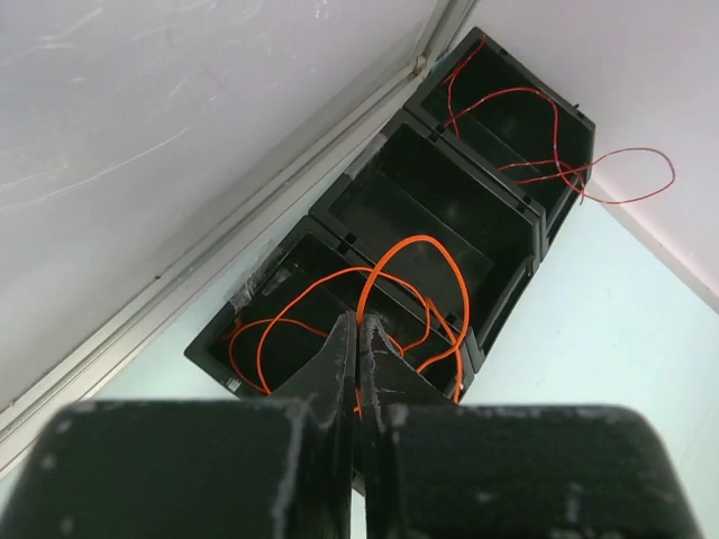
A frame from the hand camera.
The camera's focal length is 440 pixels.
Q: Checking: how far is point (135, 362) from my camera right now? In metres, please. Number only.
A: 0.324
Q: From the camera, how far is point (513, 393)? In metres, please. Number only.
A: 0.389
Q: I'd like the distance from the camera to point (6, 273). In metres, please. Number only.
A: 0.221
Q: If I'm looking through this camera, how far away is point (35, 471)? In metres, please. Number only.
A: 0.032
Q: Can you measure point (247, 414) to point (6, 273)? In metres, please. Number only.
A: 0.254
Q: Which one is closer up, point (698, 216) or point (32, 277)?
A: point (32, 277)
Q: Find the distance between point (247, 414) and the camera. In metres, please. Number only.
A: 0.034
